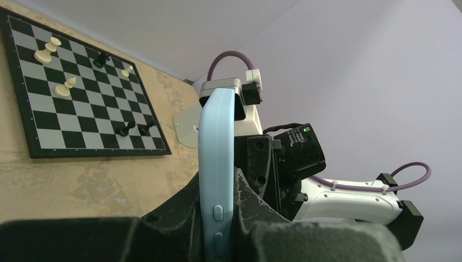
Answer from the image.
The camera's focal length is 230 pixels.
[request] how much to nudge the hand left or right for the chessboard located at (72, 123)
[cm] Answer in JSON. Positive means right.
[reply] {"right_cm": -28.8}
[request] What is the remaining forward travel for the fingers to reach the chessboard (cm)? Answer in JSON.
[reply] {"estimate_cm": 21.7}
